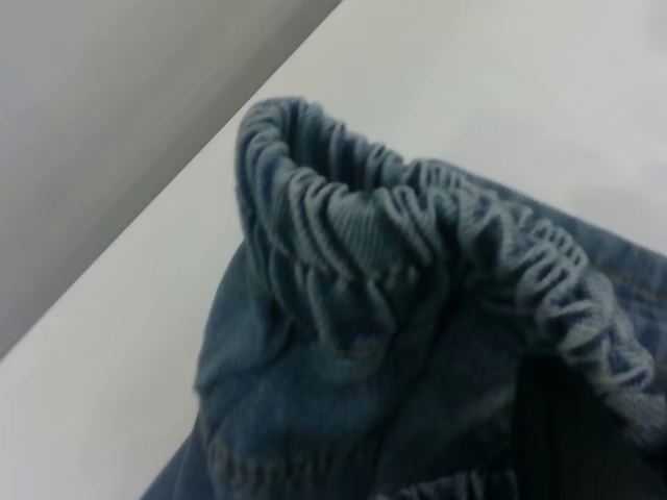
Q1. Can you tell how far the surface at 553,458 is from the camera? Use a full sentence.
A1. The distance between the lens and the surface at 553,458 is 8.9 cm.

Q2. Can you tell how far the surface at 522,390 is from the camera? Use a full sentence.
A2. The distance between the lens and the surface at 522,390 is 11.1 cm.

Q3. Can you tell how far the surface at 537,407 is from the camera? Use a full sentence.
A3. The distance between the lens and the surface at 537,407 is 10.4 cm.

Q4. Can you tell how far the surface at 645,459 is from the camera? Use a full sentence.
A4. The distance between the lens and the surface at 645,459 is 8.9 cm.

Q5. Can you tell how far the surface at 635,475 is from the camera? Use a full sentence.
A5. The distance between the lens and the surface at 635,475 is 8.6 cm.

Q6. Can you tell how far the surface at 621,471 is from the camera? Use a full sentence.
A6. The distance between the lens and the surface at 621,471 is 8.6 cm.

